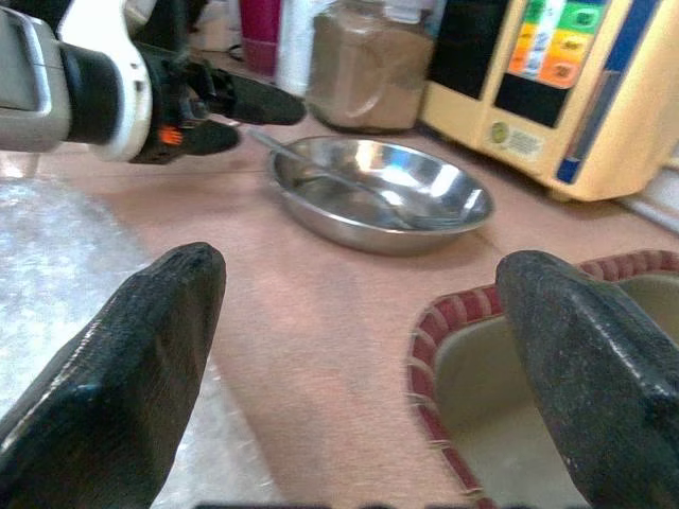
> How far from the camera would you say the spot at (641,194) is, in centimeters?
approximately 44 cm
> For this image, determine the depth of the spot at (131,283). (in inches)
approximately 3 in
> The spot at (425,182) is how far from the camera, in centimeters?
approximately 35 cm
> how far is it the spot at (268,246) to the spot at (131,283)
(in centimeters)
approximately 19 cm
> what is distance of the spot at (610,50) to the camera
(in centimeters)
approximately 31 cm
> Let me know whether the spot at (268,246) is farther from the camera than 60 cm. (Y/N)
N
